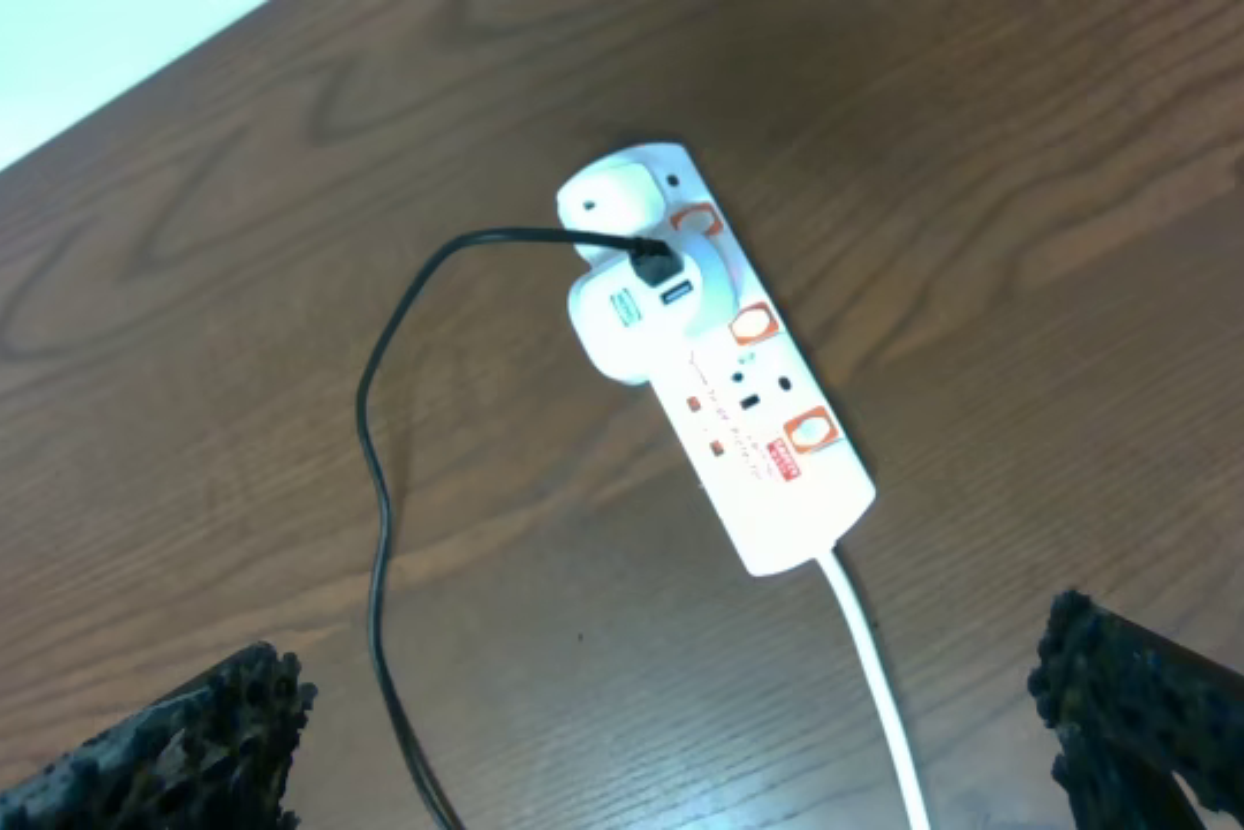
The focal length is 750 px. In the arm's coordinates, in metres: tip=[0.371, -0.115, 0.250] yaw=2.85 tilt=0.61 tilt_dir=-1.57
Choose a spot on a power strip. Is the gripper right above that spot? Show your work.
Power strip: at (756, 436)
Going straight down, the gripper lands at: (748, 572)
Offset right in the picture ≈ 0.005 m
Offset up in the picture ≈ 0.060 m
Picture right, in the arm's axes = (cos(yaw), sin(yaw)) = (cos(2.85), sin(2.85)) = (-0.958, 0.287)
Picture up, in the arm's axes = (-sin(yaw), cos(yaw)) = (-0.287, -0.958)
Move = offset right * picture right + offset up * picture up = 0.005 * (-0.958, 0.287) + 0.060 * (-0.287, -0.958) = (-0.022, -0.056) m
Target = tip + move = (0.371, -0.115) + (-0.022, -0.056) = (0.349, -0.171) m
Distance to move = sqrt((-0.022)^2 + (-0.056)^2) = 0.060 m
Lined up (within 0.02 m)? 0.060 >= 0.02, so no
